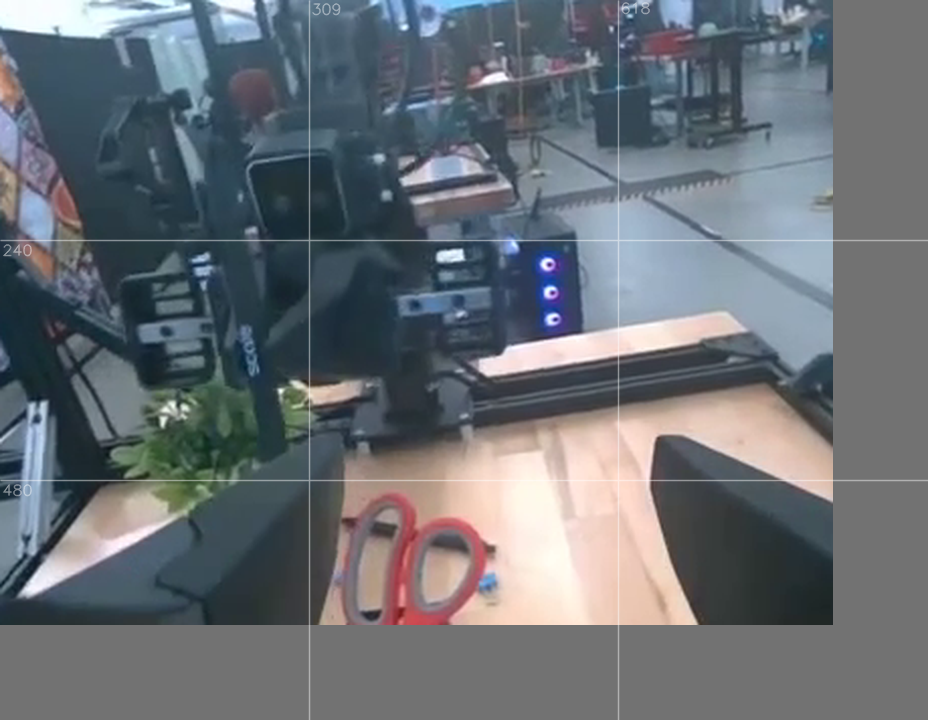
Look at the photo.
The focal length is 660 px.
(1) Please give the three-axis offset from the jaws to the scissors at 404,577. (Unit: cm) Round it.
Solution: Left 3 centimeters, then down 17 centimeters, then forward 18 centimeters.
